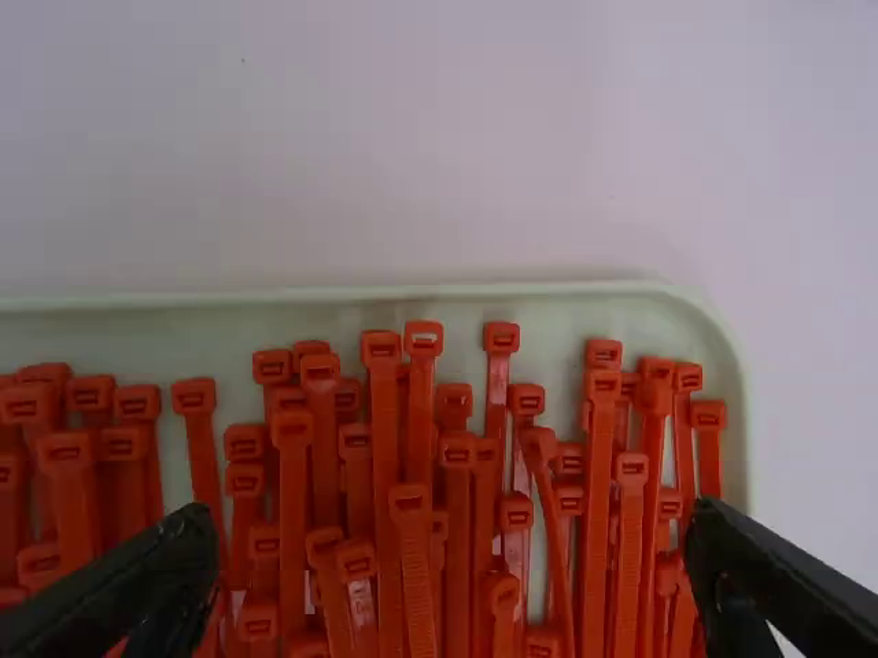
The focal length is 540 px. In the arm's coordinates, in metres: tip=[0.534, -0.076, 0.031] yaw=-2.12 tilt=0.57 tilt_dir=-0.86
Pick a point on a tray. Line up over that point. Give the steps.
Tray: pixel (154, 339)
Spot straight below the gripper: (427, 491)
Error right in the picture ≈ -0.065 m
Error up in the picture ≈ 0.036 m
Picture right, in the arm's axes = (cos(yaw), sin(yaw)) = (cos(-2.12), sin(-2.12)) = (-0.522, -0.853)
Picture up, in the arm's axes = (-sin(yaw), cos(yaw)) = (0.853, -0.522)
Move = error right × picture right + error up × picture up = -0.065 × (-0.522, -0.853) + 0.036 × (0.853, -0.522) = (0.065, 0.037) m
New position = tip + move = (0.534, -0.076) + (0.065, 0.037) = (0.599, -0.039) m
Distance to move = √(0.065² + 0.037²) = 0.075 m
Already lined up (within 0.02 m)? 0.075 ≥ 0.02, so no
